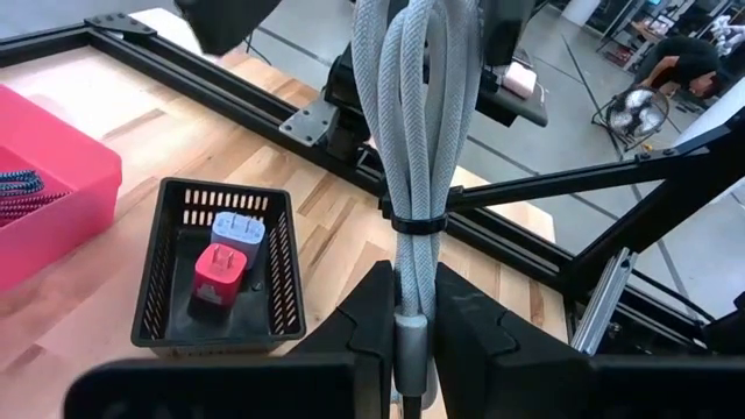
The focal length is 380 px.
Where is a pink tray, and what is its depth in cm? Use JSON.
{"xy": [44, 146], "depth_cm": 33.0}
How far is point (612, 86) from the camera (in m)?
4.114
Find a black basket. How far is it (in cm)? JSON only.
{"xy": [179, 327], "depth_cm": 29.7}
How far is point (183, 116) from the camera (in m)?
0.471
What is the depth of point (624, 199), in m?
2.890
